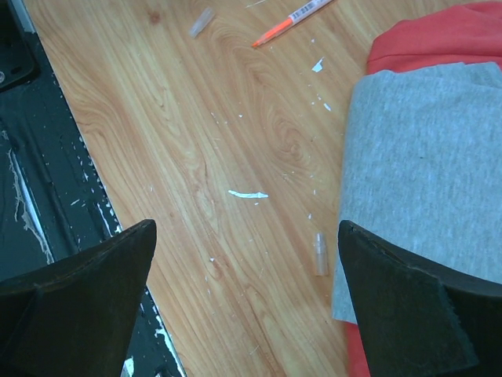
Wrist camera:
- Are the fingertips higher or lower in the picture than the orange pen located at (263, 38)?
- In the picture, the fingertips appear lower than the orange pen located at (263, 38).
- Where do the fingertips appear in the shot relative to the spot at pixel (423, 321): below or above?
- The fingertips appear above the spot at pixel (423, 321) in the shot.
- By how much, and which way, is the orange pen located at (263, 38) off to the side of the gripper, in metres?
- Something like 0.021 metres right.
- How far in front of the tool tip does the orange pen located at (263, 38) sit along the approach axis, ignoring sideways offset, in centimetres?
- 21.3 centimetres more.
